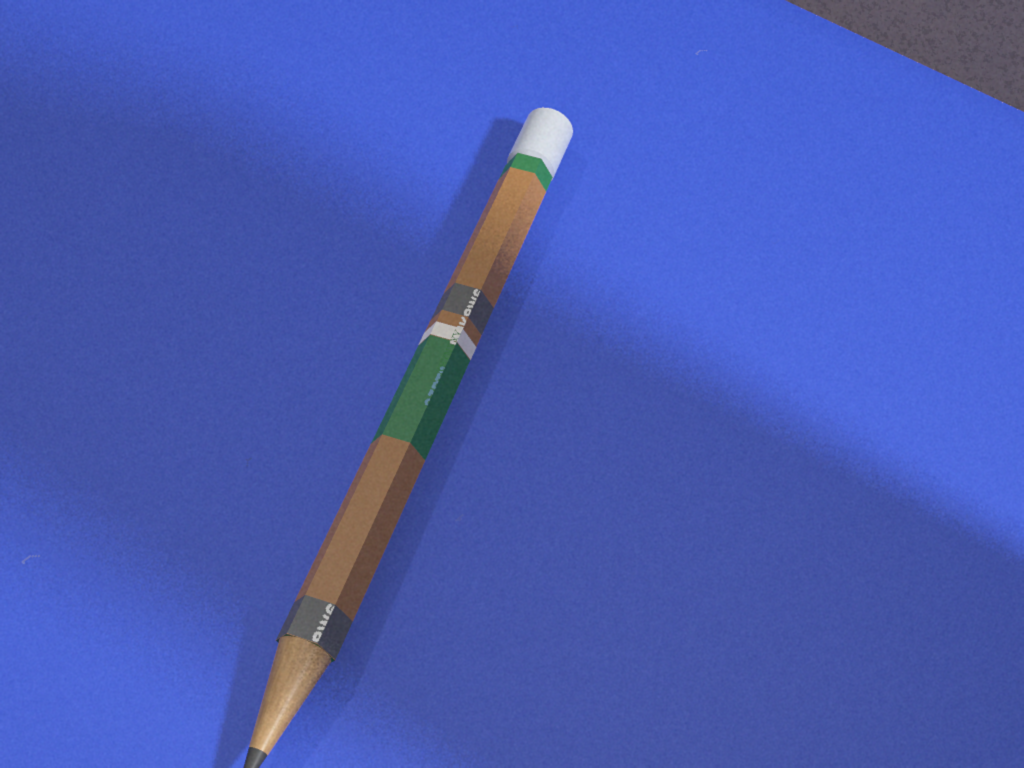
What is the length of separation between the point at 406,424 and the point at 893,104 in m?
0.130

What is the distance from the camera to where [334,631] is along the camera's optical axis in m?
0.189

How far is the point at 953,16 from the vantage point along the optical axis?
261 mm

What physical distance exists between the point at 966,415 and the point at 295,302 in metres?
0.120

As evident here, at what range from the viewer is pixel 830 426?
8.64 inches

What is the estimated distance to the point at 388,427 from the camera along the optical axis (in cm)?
20.7

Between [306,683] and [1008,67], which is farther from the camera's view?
[1008,67]

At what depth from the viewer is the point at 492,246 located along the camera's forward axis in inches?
9.06

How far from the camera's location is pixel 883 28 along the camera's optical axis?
27.4 cm

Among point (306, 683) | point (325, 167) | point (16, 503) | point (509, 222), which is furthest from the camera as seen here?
point (325, 167)

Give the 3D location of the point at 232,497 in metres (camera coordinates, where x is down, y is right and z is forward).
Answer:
(0.019, -0.046, 0.210)

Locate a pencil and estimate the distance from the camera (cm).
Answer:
(407, 432), 20.7 cm

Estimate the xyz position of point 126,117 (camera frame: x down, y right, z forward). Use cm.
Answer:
(-5.4, -7.9, 26.1)

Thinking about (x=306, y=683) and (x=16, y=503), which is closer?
(x=306, y=683)

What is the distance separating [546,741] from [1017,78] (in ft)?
0.552

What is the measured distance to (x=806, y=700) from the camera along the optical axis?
191mm

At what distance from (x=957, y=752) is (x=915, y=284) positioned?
8.9 cm

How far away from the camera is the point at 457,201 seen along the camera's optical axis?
0.817 feet
